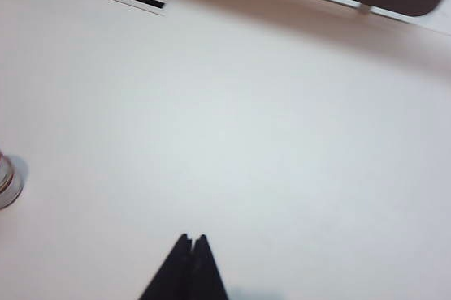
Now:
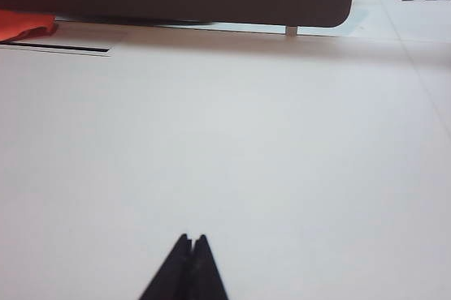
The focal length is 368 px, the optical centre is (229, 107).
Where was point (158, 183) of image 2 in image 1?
[212, 219]
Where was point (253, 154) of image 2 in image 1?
[299, 197]
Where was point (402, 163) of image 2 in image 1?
[435, 235]
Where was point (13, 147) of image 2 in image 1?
[80, 145]
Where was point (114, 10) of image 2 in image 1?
out of view
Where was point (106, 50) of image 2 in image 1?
[161, 5]
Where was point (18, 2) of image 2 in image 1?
out of view
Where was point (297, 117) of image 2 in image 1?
[349, 152]
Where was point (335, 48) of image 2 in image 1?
[407, 45]
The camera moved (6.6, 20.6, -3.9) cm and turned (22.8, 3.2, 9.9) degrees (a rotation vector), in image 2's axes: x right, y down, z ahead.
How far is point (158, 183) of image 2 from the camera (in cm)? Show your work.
Match in image 1: (212, 219)
Lens distortion: small
Without the rotation = (212, 219) rotated by (-22.8, -3.2, -9.9) degrees = (224, 417)
Shift in y = 417 − 183 = 234 px
Pixels from centre = 417 − 107 = 310 px
Depth = (focal length × move down − pixels from centre × move ahead) ÷ shift = (368 × 20.6 − 310 × (-3.9)) ÷ 234 = (7580.8 − (-1209)) ÷ 234 = 8789.8 ÷ 234 = 37.6 cm
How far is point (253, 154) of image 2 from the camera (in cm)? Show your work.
Match in image 1: (299, 197)
Lens distortion: small
Without the rotation = (299, 197) rotated by (-22.8, -3.2, -9.9) degrees = (321, 361)
Shift in y = 361 − 154 = 207 px
Pixels from centre = 361 − 107 = 254 px
Depth = (focal length × move down − pixels from centre × move ahead) ÷ shift = (368 × 20.6 − 254 × (-3.9)) ÷ 207 = (7580.8 − (-990.6)) ÷ 207 = 8571.4 ÷ 207 = 41.4 cm
